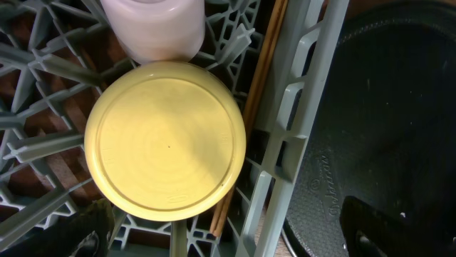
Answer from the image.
Vertically, in the tool's frame, how far is it from the tool tip's line to the yellow bowl at [165, 142] (cm)?
Answer: up by 0.4
Is the yellow bowl at [165, 142] to the gripper's left or to its right?
Answer: left
How far does the hand need to go straight ahead to be even with the yellow bowl at [165, 142] (cm)?
Answer: 5.0
